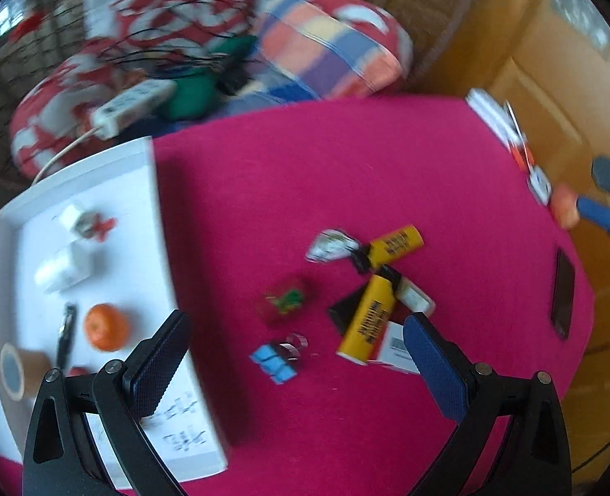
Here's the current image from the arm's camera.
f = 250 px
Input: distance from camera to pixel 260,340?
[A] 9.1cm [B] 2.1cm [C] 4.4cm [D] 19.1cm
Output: D
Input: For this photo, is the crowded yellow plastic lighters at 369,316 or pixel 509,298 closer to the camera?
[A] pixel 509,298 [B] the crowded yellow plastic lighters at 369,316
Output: B
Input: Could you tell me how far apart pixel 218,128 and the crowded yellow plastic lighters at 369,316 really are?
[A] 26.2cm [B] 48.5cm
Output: A
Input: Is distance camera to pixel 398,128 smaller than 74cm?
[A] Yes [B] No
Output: A
